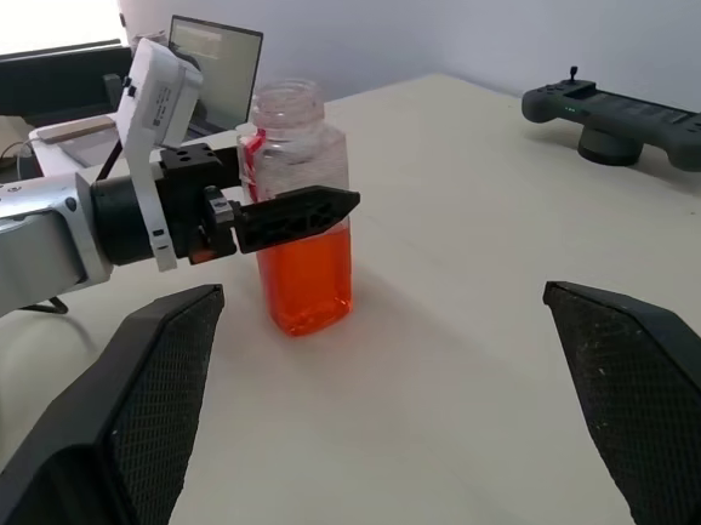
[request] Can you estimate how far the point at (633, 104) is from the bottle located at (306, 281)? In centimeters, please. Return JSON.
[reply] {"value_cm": 45.9}
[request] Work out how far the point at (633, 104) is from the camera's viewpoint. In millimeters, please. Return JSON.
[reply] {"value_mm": 537}
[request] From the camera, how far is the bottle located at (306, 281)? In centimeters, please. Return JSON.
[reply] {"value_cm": 30.1}
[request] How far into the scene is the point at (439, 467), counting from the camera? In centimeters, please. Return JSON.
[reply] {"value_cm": 24.6}
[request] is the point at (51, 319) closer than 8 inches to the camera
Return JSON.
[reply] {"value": false}
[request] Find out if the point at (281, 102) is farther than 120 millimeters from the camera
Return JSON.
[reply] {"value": true}
